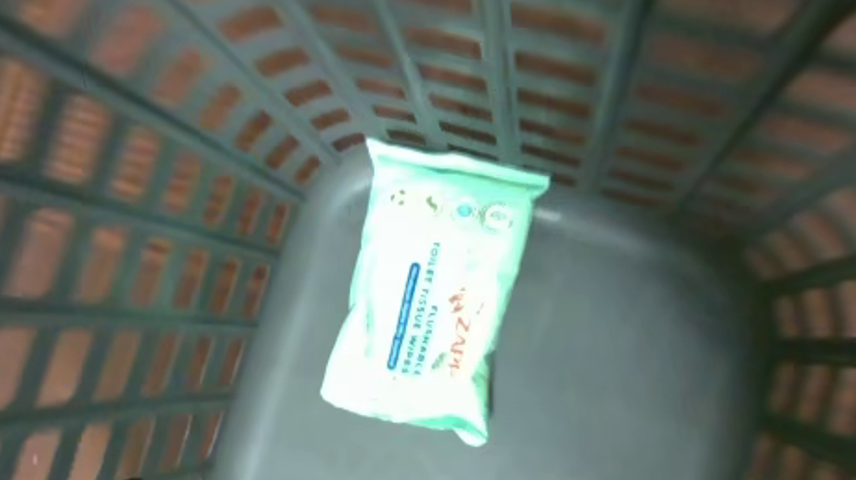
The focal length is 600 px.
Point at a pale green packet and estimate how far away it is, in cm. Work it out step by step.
Pixel: (451, 201)
Edge pixels: (355, 273), (504, 309)
Apparent size = √((504 - 355)² + (309 - 273)²) = 153 px
Actual size ≈ 7.0 cm
Depth = focal length · actual size / apparent size = 600 · 7.0 / 153 = 27.5 cm
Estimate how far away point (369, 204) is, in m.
0.28
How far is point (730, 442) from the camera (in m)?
0.25
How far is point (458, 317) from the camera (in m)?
0.27
